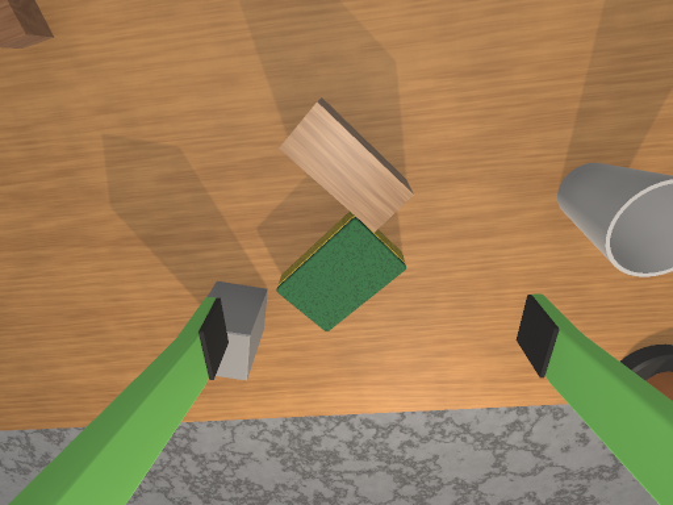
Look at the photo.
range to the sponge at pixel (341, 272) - 364 millimeters
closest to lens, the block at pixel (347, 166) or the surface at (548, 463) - the block at pixel (347, 166)
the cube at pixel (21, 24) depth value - 283 millimeters
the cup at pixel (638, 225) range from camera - 319 millimeters
